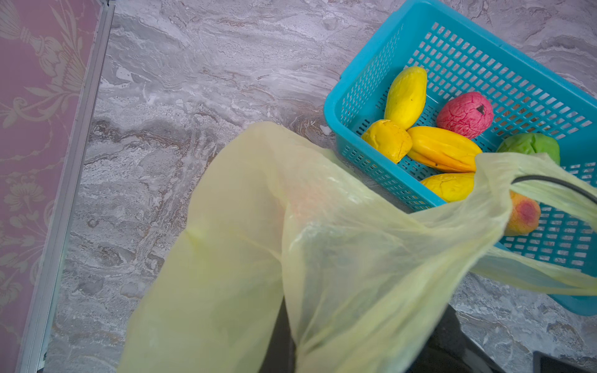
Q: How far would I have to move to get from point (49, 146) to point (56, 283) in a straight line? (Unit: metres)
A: 0.207 m
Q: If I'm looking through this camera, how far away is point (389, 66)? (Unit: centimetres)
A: 36.6 cm
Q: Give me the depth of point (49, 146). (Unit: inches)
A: 13.3 in
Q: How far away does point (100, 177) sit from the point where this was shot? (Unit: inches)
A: 12.3 in
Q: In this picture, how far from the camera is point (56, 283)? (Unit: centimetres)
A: 27.3 cm
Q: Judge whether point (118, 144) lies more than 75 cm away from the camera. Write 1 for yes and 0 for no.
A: 0
